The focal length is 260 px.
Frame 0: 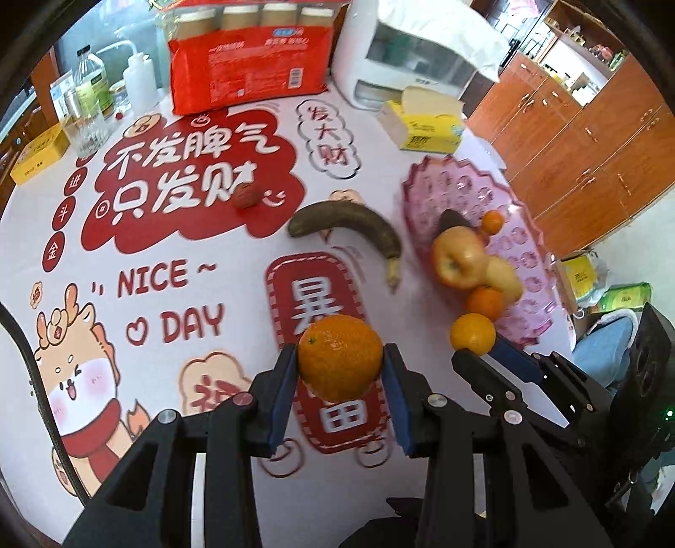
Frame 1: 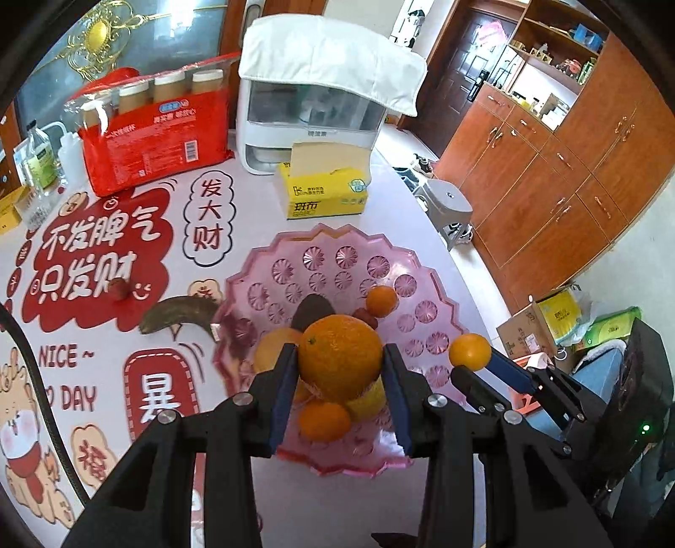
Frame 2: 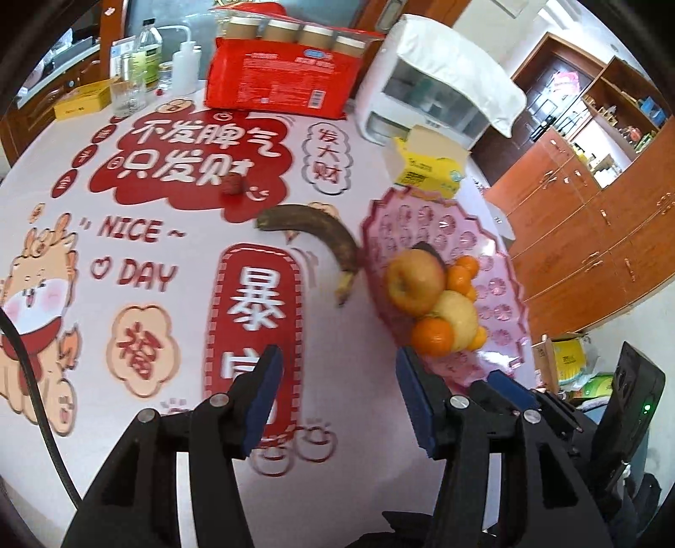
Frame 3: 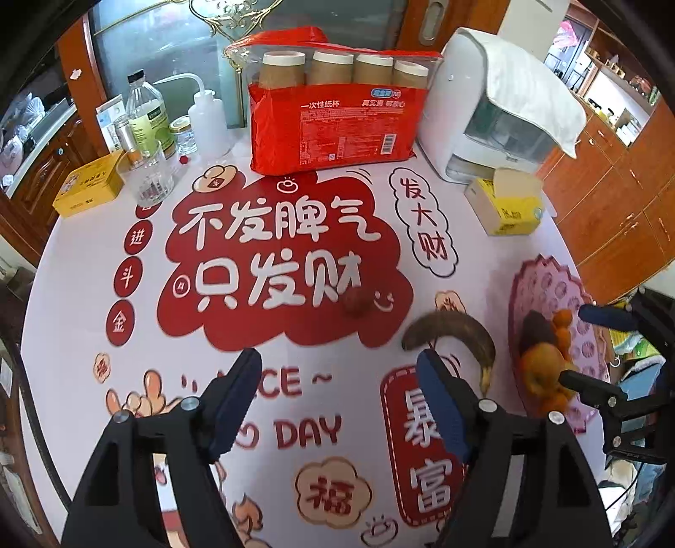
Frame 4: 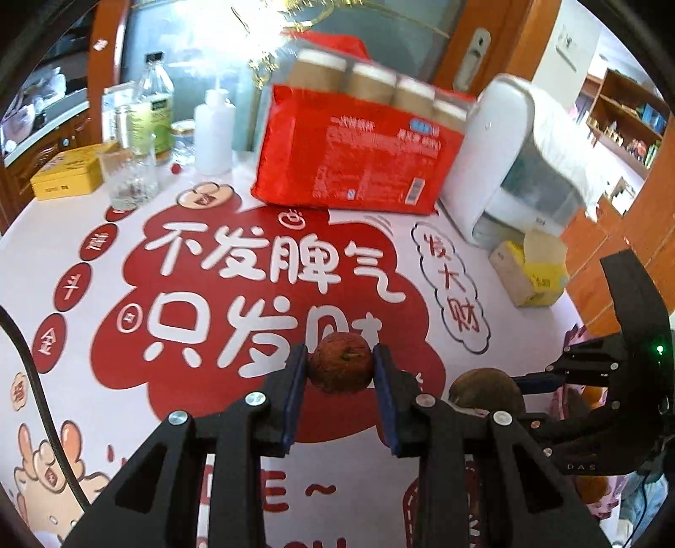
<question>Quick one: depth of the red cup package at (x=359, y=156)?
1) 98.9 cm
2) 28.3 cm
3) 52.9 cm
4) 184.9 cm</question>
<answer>2</answer>
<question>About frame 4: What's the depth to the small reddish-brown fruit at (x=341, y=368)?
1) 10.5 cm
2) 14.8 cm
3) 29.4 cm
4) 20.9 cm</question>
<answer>1</answer>
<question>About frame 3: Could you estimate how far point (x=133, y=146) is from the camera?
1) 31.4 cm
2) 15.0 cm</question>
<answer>1</answer>
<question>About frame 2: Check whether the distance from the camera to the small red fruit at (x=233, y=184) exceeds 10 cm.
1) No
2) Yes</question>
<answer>2</answer>
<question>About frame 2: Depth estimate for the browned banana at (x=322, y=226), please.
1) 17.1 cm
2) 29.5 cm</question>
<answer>2</answer>
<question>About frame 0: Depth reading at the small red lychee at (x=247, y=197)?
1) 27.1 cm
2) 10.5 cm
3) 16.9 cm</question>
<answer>1</answer>
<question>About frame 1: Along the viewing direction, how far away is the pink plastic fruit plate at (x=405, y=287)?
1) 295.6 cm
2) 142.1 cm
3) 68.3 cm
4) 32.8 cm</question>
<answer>4</answer>
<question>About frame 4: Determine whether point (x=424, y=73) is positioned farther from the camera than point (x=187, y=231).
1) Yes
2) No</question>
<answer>1</answer>
